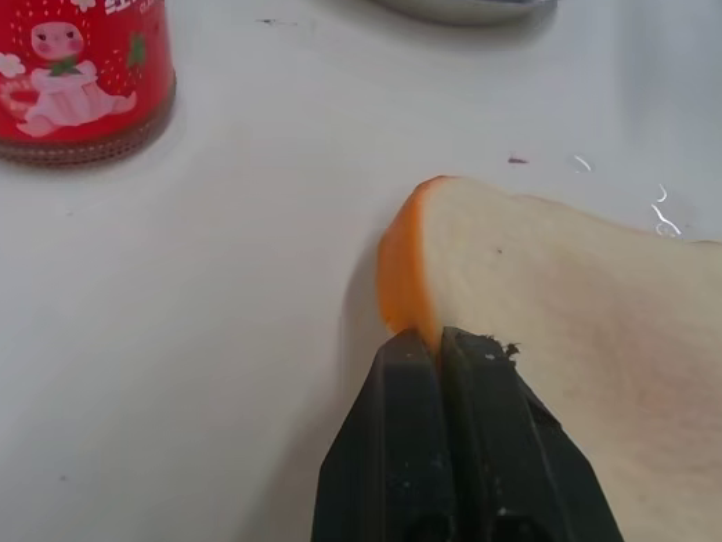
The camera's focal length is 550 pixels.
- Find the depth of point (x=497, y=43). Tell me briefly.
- It's roughly 23.0 cm from the lens.
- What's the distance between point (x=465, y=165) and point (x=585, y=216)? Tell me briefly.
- approx 4.4 cm
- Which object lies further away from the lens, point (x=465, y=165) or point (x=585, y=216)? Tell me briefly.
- Point (x=465, y=165) is the more distant one.
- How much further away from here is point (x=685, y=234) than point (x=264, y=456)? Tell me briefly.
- Estimated 7.1 cm.
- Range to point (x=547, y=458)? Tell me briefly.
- About 6.3 cm.
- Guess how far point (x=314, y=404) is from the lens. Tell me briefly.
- Estimated at 11.7 cm.
